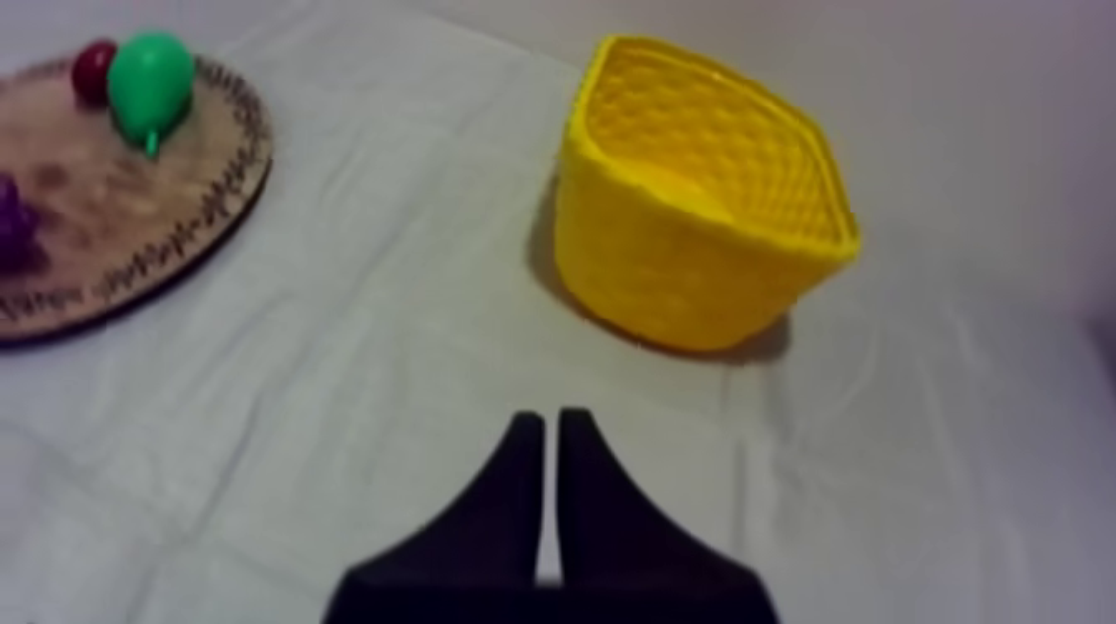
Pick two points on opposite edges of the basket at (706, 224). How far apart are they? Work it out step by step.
Real size ≈ 15.5 cm
Edges: (564, 143), (827, 275)
Size in the image = √((827 − 564)² + (275 − 143)²) = 294 px
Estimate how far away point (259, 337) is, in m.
0.30
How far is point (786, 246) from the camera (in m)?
0.31
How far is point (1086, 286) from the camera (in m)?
0.64
